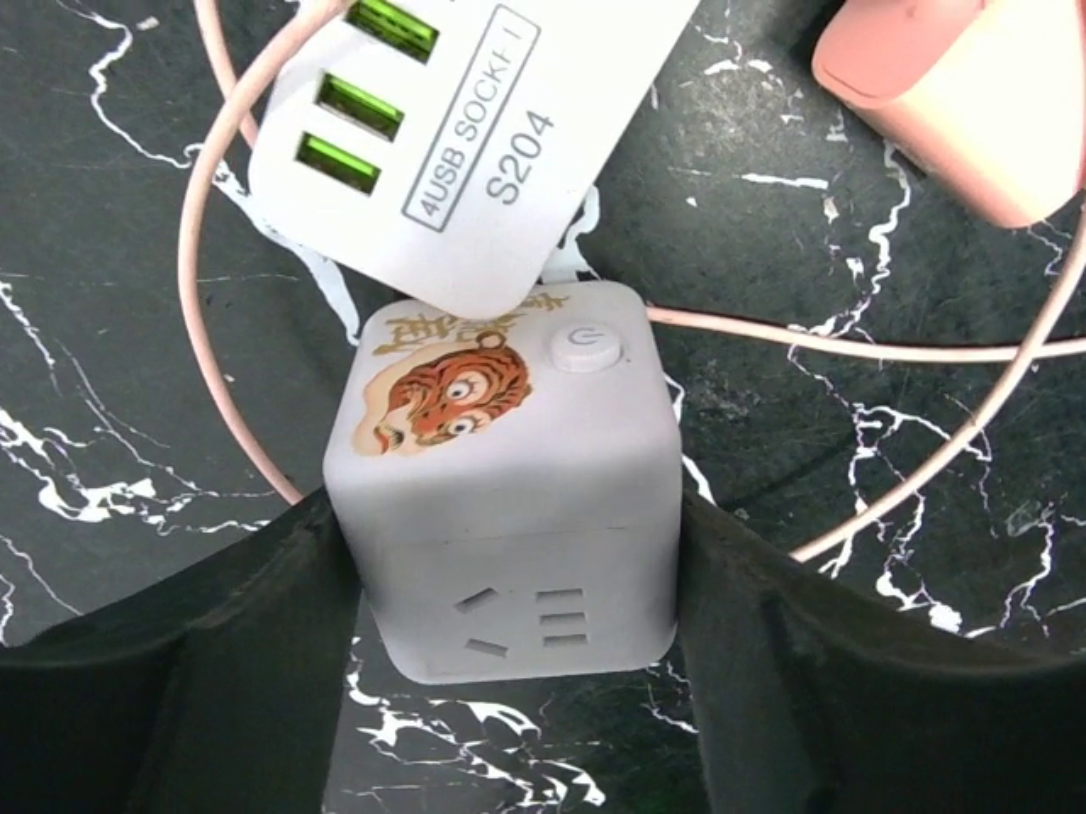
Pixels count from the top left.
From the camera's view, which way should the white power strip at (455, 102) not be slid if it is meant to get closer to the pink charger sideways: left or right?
left

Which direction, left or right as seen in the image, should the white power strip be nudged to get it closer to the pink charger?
right

